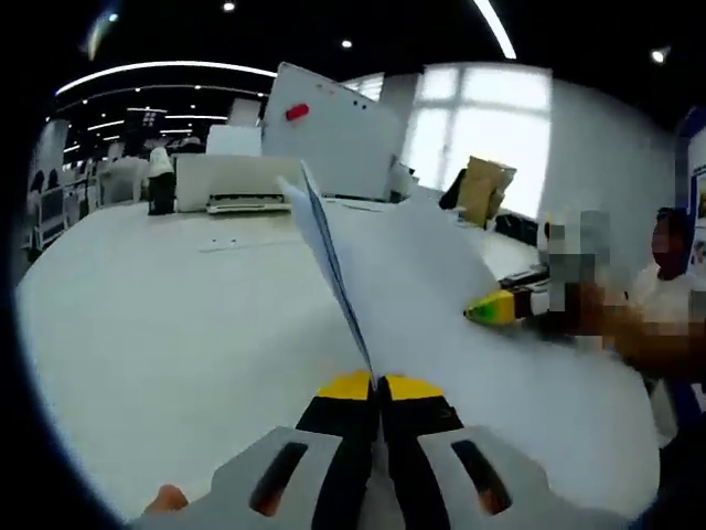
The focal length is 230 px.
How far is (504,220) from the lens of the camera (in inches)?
48.29

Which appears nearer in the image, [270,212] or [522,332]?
[522,332]

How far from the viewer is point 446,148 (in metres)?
2.344

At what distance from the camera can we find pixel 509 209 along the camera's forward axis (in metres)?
2.019

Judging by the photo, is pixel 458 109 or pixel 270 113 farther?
pixel 458 109

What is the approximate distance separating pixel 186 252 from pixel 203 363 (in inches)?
8.59

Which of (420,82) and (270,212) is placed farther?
(420,82)

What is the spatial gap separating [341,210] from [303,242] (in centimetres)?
42.6

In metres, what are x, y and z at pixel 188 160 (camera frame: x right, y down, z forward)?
(-0.424, -0.240, 0.363)

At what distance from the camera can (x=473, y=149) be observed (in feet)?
7.013

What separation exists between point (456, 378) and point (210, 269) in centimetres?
27.0

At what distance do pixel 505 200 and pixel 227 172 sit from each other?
92.35 inches

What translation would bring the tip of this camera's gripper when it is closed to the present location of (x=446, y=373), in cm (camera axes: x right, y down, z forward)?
(5.3, 2.5, 2.0)

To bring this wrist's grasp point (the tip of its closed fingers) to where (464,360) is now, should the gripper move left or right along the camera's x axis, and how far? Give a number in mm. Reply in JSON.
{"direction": "right", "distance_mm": 73}

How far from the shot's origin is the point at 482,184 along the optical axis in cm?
134.2

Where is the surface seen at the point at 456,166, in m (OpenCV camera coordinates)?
(0.920, -1.108, 2.311)

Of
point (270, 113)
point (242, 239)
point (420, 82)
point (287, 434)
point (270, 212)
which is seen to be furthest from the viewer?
point (420, 82)

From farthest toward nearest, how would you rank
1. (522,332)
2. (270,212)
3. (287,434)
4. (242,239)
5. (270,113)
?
(270,113) > (270,212) > (242,239) > (522,332) > (287,434)

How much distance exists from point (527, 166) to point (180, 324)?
8.494ft

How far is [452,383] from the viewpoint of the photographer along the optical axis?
0.452 feet

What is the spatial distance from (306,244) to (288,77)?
881mm

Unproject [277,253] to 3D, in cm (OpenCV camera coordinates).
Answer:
(-13.6, -1.8, 31.1)

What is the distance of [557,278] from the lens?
0.606ft

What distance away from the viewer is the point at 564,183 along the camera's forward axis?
1.582m

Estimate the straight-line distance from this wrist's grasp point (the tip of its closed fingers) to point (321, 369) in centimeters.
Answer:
3.8

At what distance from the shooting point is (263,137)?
2.516 ft

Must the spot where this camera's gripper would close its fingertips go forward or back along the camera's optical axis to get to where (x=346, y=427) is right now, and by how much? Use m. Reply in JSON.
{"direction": "back", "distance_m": 0.063}
